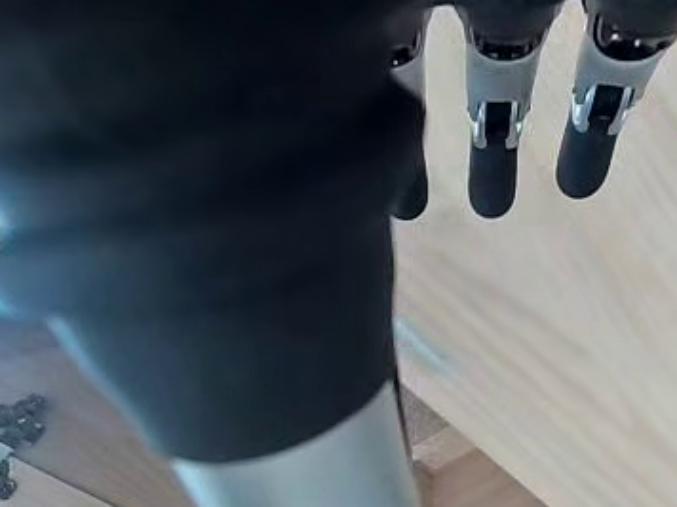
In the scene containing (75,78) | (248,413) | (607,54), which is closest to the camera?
(75,78)

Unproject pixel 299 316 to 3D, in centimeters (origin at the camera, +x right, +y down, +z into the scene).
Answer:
(-0.4, 0.7, 6.2)

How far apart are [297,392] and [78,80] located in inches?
1.47

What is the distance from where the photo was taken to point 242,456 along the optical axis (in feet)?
0.241

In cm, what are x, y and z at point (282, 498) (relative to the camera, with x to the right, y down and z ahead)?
(-1.0, 4.3, 9.9)

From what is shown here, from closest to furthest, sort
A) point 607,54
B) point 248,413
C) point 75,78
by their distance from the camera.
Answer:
point 75,78 < point 248,413 < point 607,54

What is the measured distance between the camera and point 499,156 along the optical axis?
0.166 meters

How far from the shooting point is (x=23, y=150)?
0.052 m

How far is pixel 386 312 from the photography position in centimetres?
7.4

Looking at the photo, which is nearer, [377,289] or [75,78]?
[75,78]

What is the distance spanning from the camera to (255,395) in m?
0.065

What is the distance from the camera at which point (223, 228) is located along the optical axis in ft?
0.179

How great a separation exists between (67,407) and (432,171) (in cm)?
49.8

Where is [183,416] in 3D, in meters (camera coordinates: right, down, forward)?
(-0.018, 0.019, 0.067)

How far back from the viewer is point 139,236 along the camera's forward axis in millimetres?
53

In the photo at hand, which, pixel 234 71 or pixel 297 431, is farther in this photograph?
pixel 297 431

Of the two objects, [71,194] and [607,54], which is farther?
[607,54]

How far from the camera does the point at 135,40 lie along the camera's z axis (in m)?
0.046

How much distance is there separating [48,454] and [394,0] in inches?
25.60

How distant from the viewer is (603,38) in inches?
4.81

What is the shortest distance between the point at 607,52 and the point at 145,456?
2.170 ft
